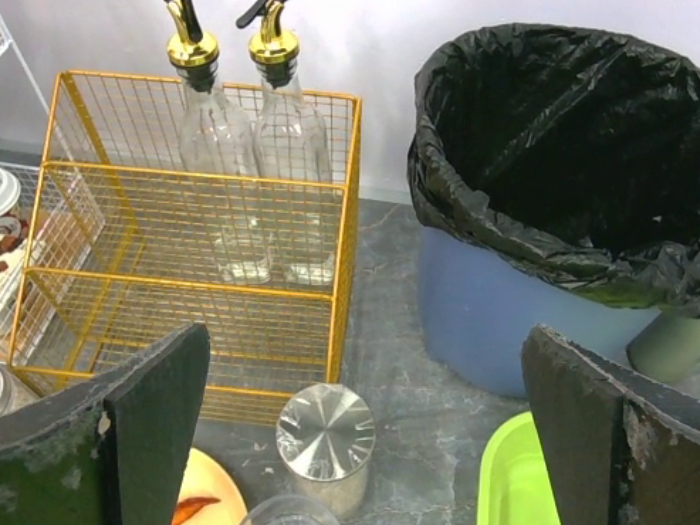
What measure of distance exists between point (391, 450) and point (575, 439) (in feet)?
1.430

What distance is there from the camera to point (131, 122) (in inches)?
28.64

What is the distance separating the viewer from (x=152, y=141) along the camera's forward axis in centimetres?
73.3

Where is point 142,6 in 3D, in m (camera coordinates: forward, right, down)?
(0.593, -0.218, -0.270)

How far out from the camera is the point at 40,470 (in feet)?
0.246

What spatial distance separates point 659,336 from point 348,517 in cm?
33.9

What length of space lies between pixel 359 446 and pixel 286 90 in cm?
26.2

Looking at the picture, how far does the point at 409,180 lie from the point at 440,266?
0.071 metres

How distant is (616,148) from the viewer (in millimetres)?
493

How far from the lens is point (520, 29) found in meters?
0.444

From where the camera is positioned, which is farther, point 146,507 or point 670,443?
point 146,507

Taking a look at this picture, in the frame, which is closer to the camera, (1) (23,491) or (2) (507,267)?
(1) (23,491)

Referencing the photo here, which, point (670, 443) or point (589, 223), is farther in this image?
point (589, 223)

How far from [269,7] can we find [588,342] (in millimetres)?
331

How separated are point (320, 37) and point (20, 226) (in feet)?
1.280

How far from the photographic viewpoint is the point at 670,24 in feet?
1.668

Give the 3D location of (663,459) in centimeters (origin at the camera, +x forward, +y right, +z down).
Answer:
(7.7, 4.5, 2.8)

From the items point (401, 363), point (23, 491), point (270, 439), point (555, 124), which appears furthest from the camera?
point (401, 363)

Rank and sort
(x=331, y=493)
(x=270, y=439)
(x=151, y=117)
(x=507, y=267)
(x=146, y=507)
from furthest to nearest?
(x=151, y=117) > (x=270, y=439) > (x=331, y=493) > (x=507, y=267) > (x=146, y=507)

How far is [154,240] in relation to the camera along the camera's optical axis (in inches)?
26.31

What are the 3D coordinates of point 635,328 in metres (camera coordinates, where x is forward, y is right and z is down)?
(0.409, 0.216, 0.050)

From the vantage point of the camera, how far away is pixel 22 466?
71 mm

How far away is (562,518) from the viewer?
0.118 metres
